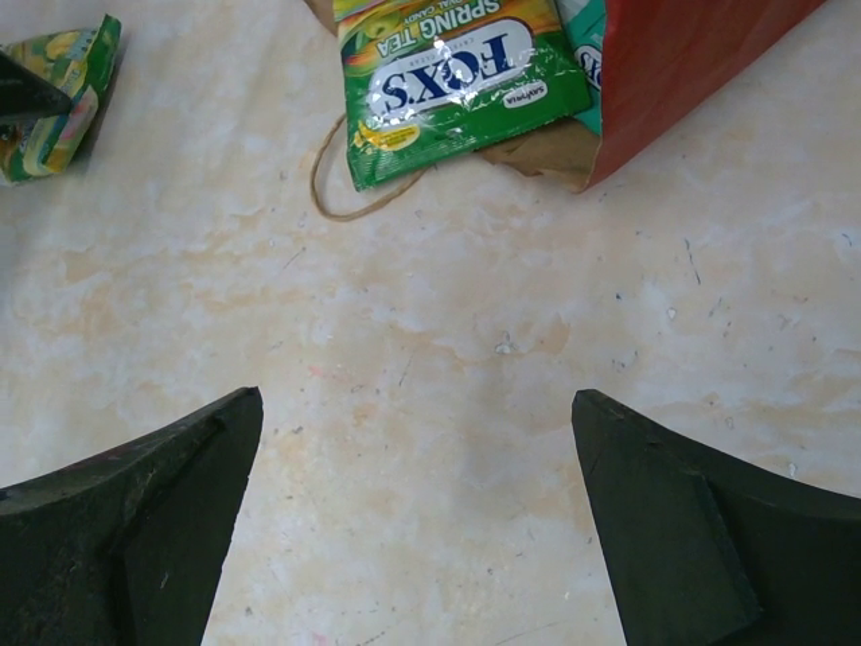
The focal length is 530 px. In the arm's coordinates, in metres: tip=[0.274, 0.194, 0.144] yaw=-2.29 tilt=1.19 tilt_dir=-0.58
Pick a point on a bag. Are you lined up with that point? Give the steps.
Bag: pixel (670, 50)
Where the gripper would land if it went straight down: (501, 437)
Error right in the picture ≈ 0.084 m
Error up in the picture ≈ 0.121 m
Picture right, in the arm's axes = (cos(yaw), sin(yaw)) = (cos(-2.29), sin(-2.29)) = (-0.659, -0.752)
Picture up, in the arm's axes = (-sin(yaw), cos(yaw)) = (0.752, -0.659)
Move = error right × picture right + error up × picture up = 0.084 × (-0.659, -0.752) + 0.121 × (0.752, -0.659) = (0.036, -0.143) m
Goal = tip + move = (0.274, 0.194) + (0.036, -0.143) = (0.310, 0.051) m
Length of the move = √(0.036² + (-0.143)²) = 0.147 m
Lined up (within 0.02 m)? 0.147 ≥ 0.02, so no
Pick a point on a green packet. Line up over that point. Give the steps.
Green packet: pixel (450, 77)
Where the gripper would land if it went straight down: (501, 437)
Error right in the picture ≈ -0.013 m
Error up in the picture ≈ 0.193 m
Picture right, in the arm's axes = (cos(yaw), sin(yaw)) = (cos(-2.29), sin(-2.29)) = (-0.659, -0.752)
Picture up, in the arm's axes = (-sin(yaw), cos(yaw)) = (0.752, -0.659)
Move = error right × picture right + error up × picture up = -0.013 × (-0.659, -0.752) + 0.193 × (0.752, -0.659) = (0.154, -0.117) m
Goal = tip + move = (0.274, 0.194) + (0.154, -0.117) = (0.428, 0.077) m
Length of the move = √(0.154² + (-0.117)²) = 0.193 m
Lined up to begin with (within 0.02 m)? 0.193 ≥ 0.02, so no
